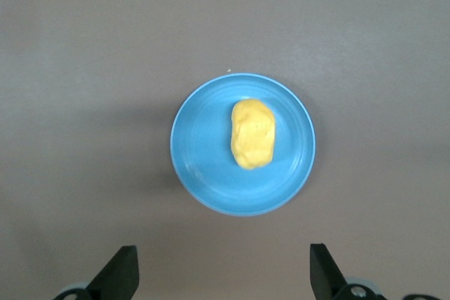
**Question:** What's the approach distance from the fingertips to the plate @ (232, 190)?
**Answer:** Moving straight along its axis, the tool tip reaches the level of the plate @ (232, 190) after 26.0 centimetres.

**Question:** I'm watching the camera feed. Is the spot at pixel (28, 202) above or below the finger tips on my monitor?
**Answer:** In the 2D image, the spot at pixel (28, 202) is above the finger tips.

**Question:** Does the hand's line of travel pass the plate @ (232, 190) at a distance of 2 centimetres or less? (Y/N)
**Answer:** N

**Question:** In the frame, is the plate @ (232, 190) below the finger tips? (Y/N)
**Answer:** N.

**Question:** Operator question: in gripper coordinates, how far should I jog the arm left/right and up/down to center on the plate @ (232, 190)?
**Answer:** In the gripper's frame, pointing the fingers straight at the plate @ (232, 190) calls for a shift of 0.3 centimetres to the left and 4.0 centimetres down.

